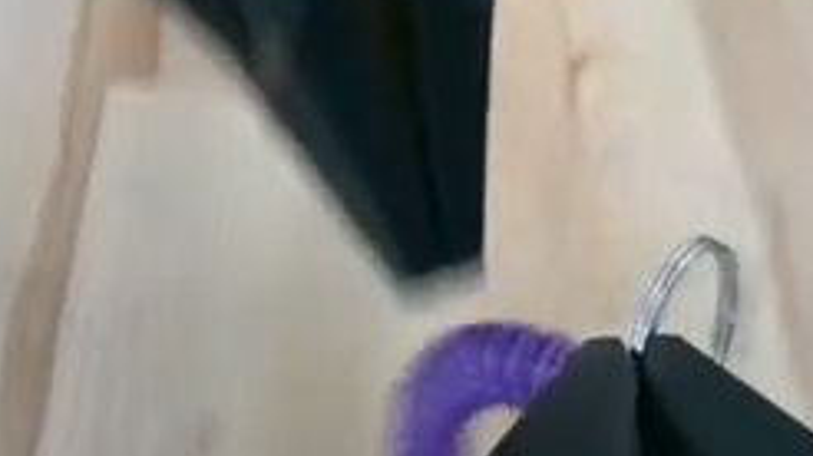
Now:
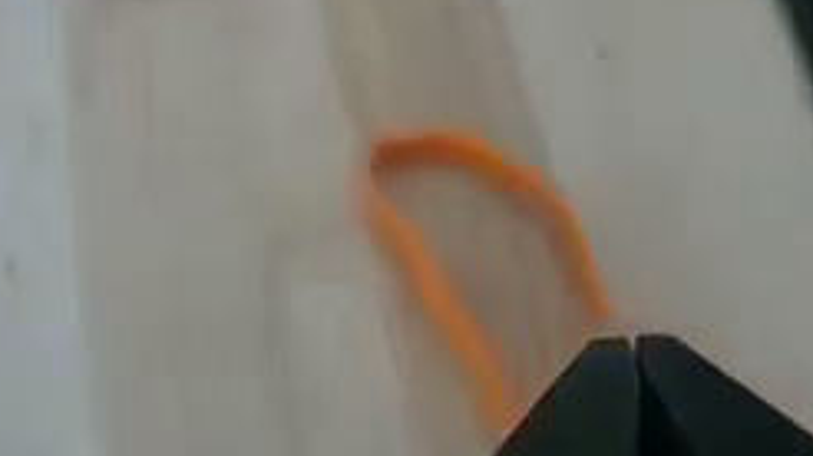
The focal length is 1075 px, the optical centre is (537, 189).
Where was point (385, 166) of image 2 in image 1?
out of view
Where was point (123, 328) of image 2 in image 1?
out of view
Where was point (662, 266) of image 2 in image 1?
out of view
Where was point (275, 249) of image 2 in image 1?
out of view
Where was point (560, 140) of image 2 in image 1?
out of view
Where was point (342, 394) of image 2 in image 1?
out of view
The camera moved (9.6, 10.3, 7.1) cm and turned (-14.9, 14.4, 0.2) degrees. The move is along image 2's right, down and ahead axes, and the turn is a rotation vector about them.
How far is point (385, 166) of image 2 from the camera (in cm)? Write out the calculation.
Match in image 1: out of view, so can't triangulate
Depth by eye: about 17.6 cm
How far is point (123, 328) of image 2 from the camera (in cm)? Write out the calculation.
Match in image 1: out of view, so can't triangulate
Depth by eye: about 15.3 cm
